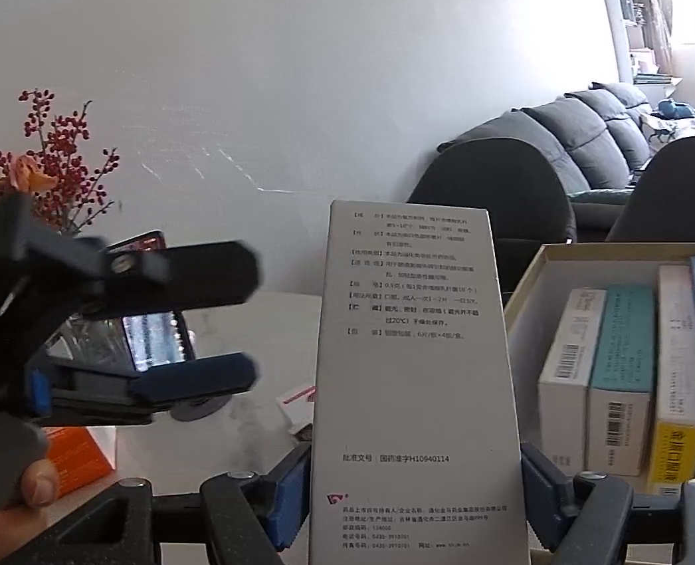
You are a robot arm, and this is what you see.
**Question:** Distance of the orange package seen at column 81, row 461 from the lens?
**Answer:** Approximately 44.1 centimetres.

**Question:** Which sits closer to the camera, the grey medicine carton seen at column 413, row 395 or point column 555, row 72, in this frame?
**Answer:** The grey medicine carton seen at column 413, row 395.

**Question:** For my depth test, please say which of point column 240, row 506 and point column 610, row 210 is the farther object.
**Answer:** Point column 610, row 210.

**Question:** depth of point column 163, row 419
**Answer:** Approximately 53.1 centimetres.

